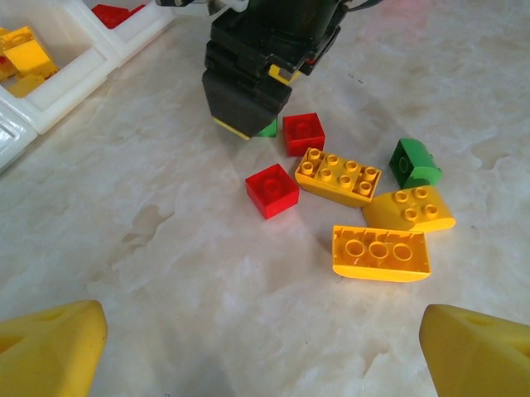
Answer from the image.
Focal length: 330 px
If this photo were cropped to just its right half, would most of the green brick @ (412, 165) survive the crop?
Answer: yes
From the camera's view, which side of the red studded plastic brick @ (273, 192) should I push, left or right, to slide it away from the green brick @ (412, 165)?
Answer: right
